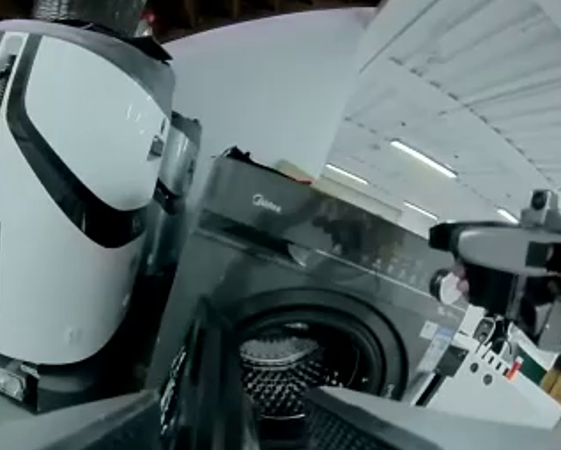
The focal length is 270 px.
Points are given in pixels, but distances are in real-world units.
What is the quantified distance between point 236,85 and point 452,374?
2.084 m

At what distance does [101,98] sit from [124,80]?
0.214 feet

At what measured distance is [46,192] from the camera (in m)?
0.434

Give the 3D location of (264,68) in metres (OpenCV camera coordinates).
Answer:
(-0.083, -1.091, 1.769)

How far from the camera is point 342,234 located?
1.493ft

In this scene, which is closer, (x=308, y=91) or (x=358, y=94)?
(x=308, y=91)

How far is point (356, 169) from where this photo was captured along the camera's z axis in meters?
6.384

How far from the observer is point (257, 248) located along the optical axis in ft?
1.431

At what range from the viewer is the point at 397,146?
4.293 meters

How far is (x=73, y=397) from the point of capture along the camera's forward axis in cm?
46.8

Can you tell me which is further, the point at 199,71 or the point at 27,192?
the point at 199,71

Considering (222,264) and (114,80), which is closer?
(222,264)

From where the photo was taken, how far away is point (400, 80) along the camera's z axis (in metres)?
2.843

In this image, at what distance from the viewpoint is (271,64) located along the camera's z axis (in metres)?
1.775

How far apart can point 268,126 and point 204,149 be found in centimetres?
47.1

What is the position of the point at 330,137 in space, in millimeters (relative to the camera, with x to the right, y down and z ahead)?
(381, -666, 2040)

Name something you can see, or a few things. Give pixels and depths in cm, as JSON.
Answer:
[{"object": "white machine", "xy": [53, 204], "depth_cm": 44.4}]

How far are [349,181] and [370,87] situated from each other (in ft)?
11.610
